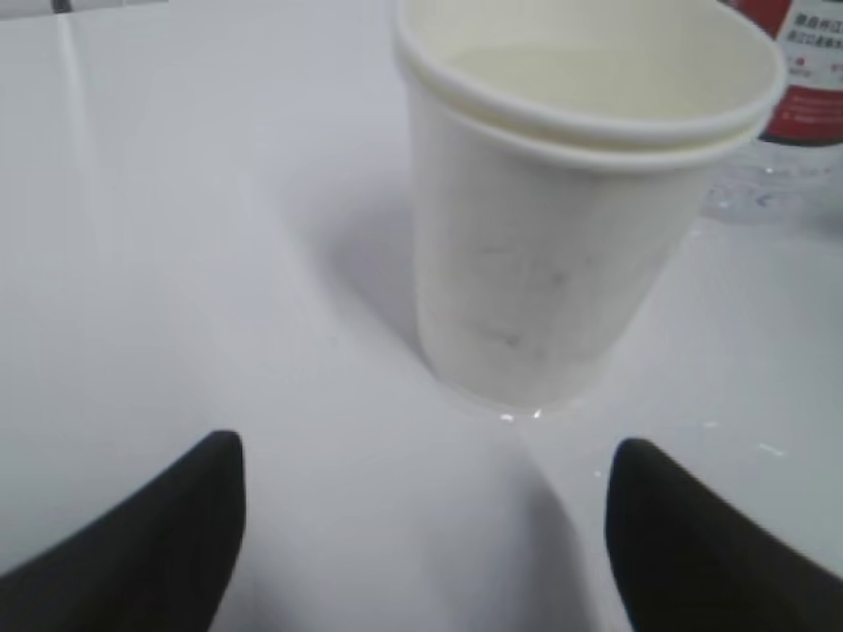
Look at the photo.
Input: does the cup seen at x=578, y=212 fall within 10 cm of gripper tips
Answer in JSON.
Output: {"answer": true}
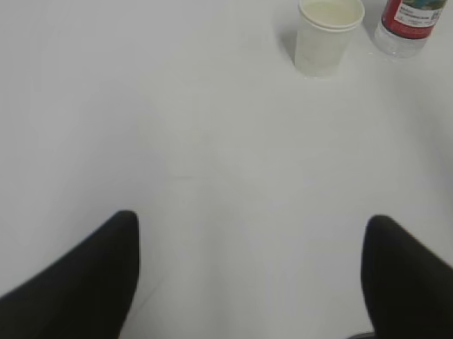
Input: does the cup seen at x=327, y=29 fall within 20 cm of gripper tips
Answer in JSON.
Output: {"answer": false}
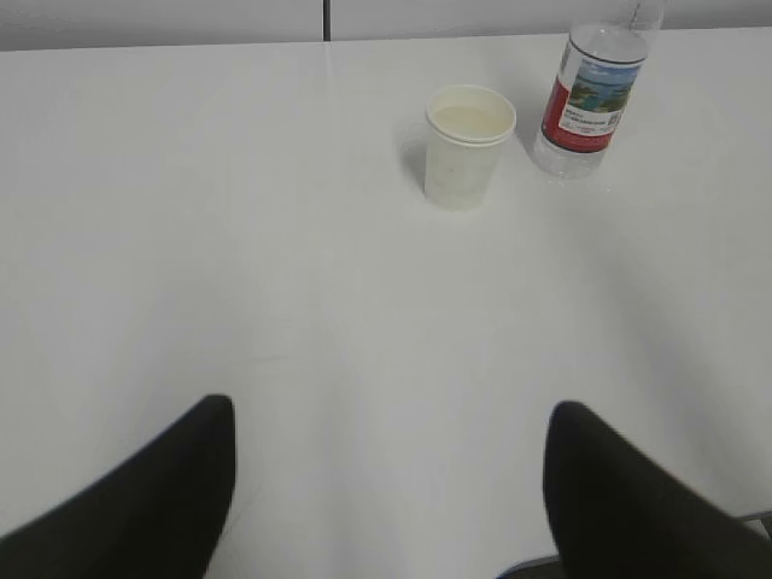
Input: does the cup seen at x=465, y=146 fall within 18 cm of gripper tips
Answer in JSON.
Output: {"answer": false}
